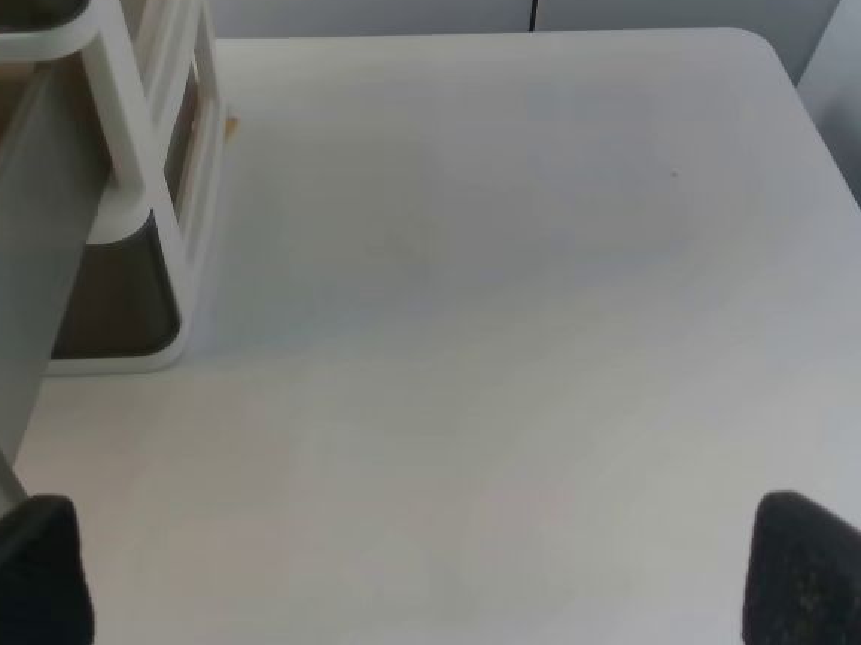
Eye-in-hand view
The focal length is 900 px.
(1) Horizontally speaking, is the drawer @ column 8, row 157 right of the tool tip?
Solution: No
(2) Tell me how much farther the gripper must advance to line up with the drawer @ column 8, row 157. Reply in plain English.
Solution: Projected onto the approach axis, the distance from the fingertips to the drawer @ column 8, row 157 comes to 20.3 centimetres.
